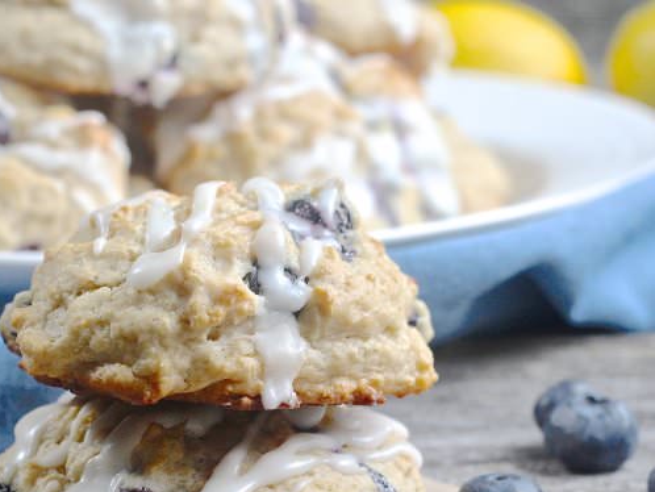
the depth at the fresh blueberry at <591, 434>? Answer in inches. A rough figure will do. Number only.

14

